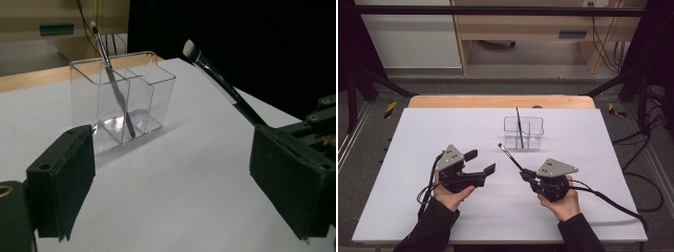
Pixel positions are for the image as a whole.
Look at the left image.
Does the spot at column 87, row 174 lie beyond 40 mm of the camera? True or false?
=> true
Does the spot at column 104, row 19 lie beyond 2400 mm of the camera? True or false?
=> false
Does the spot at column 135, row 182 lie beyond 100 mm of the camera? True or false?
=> true
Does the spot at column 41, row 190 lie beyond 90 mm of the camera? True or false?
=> false
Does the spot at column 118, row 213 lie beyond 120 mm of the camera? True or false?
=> true
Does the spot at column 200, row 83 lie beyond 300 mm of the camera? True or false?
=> true
